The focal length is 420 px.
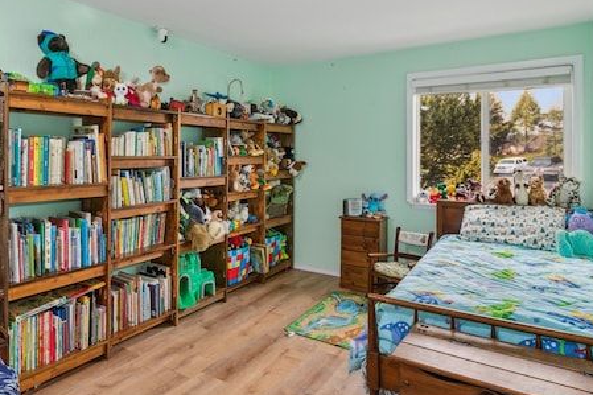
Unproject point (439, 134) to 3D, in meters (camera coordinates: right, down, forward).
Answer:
(1.39, -0.63, 4.40)

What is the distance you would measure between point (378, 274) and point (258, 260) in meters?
1.22

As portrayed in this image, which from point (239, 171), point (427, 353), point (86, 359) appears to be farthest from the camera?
point (239, 171)

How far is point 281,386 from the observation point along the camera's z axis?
8.29 feet

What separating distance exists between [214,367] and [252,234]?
1945mm

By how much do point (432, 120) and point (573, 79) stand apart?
1134 mm

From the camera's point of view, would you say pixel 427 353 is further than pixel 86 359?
No

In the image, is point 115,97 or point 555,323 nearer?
point 555,323

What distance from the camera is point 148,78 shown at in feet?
11.1

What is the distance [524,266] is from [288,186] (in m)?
2.55

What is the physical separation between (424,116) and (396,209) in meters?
0.97

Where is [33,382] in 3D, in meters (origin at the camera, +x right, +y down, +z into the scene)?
(-1.51, 1.06, 2.25)

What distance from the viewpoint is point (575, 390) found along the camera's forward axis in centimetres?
154

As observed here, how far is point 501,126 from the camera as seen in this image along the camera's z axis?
4154 mm

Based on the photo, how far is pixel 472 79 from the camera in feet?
13.5

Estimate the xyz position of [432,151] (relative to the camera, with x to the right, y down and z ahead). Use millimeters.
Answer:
(1338, -460, 4437)

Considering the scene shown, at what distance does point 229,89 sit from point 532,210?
2967 millimetres

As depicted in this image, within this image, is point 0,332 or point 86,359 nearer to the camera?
point 0,332

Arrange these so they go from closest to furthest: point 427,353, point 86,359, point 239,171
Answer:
point 427,353, point 86,359, point 239,171

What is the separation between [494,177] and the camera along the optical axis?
4.19m

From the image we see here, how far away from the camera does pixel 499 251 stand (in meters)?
3.30

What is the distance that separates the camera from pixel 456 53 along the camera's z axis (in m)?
4.18

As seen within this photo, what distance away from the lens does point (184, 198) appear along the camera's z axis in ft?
11.6
